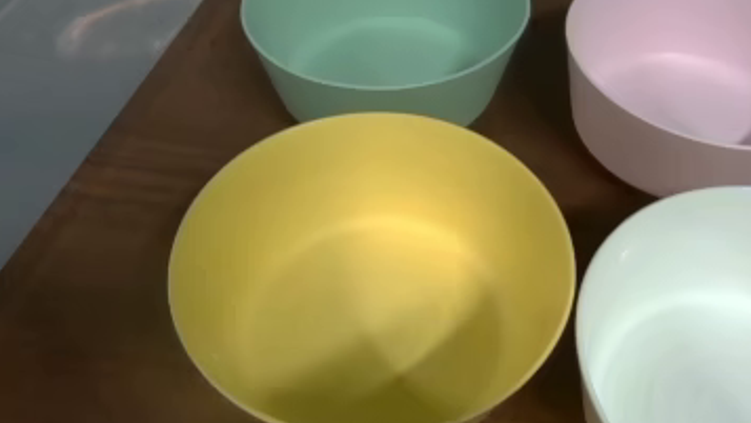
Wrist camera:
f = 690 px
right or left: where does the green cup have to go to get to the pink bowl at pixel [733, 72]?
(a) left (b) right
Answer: b
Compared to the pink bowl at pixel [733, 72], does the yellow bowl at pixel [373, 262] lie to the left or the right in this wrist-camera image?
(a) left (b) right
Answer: a
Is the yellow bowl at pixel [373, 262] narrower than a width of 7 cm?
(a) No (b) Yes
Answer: a
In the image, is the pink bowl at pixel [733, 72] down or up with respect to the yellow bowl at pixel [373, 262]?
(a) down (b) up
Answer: b
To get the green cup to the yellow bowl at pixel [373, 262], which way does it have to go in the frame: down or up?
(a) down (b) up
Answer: a
